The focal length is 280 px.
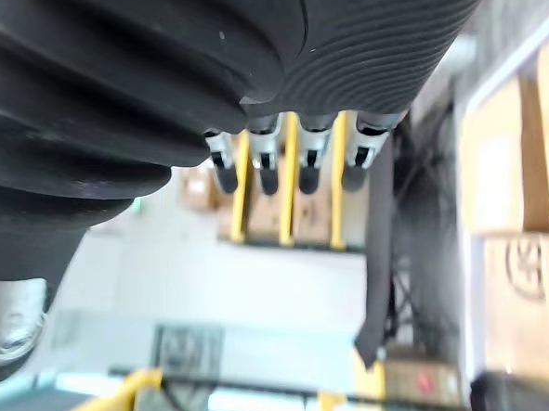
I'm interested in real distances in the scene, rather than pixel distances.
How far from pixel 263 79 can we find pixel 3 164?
60 mm

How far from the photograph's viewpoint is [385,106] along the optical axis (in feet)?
0.289

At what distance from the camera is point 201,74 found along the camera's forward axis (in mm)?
59

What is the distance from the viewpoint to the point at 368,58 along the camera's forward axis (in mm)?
70

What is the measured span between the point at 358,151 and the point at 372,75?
48 millimetres

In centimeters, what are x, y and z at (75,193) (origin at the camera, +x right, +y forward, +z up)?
(-5.1, 7.2, 0.3)

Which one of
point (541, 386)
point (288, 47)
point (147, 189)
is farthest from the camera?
point (541, 386)

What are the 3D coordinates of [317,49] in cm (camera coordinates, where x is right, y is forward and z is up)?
(1.0, 6.7, 3.6)

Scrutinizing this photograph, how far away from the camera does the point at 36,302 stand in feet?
0.552

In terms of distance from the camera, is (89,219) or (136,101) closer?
(136,101)

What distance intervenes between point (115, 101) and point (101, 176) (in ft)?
0.077

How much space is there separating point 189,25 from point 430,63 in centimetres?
5.7

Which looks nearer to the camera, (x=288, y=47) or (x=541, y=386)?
(x=288, y=47)

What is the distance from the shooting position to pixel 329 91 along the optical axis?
0.082 meters

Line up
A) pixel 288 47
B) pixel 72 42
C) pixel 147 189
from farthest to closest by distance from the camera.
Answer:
pixel 147 189 → pixel 288 47 → pixel 72 42

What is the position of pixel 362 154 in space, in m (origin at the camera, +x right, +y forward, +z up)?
(0.038, 0.122, 0.021)

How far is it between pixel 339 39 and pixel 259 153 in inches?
2.94

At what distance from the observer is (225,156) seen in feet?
0.488

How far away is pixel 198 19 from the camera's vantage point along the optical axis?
50 millimetres

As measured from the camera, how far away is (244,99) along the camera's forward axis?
7.4cm

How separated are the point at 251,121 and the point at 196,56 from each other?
0.047 m

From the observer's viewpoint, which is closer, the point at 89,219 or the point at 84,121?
the point at 84,121

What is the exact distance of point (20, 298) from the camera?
15.7 centimetres
